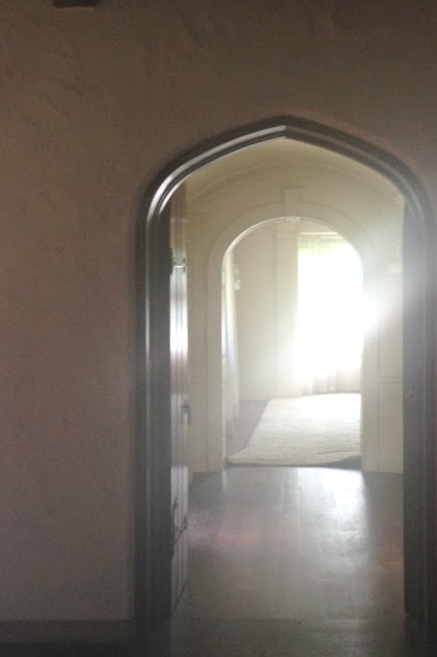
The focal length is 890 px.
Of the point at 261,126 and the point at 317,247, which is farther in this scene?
the point at 317,247

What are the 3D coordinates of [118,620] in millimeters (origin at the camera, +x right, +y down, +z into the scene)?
(-447, 1310, 4023)

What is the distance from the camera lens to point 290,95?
13.2 feet

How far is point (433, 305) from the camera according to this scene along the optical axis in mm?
4022

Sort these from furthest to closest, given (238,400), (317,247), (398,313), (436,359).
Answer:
(317,247) > (238,400) > (398,313) > (436,359)

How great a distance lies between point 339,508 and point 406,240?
313cm

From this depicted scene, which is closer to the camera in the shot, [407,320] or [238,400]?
[407,320]

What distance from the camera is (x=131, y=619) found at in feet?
13.2

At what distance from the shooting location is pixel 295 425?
38.6 feet

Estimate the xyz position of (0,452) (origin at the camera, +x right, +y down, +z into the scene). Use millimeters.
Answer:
(-985, 559, 4039)

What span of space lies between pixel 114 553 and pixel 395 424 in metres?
4.96

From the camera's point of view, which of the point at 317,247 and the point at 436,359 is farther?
the point at 317,247

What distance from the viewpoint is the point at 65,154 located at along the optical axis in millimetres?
4042

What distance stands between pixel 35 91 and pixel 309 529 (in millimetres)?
3739

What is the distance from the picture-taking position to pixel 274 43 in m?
4.03

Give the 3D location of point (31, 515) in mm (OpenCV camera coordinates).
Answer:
(-842, 844, 4027)

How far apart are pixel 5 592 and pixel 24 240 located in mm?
1586

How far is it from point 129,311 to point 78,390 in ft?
1.39

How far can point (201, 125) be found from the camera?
4.04m

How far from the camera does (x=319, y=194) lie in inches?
341

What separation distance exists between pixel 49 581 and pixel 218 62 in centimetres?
246

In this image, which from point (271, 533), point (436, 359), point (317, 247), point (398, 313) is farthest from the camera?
point (317, 247)

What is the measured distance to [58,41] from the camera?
4036mm
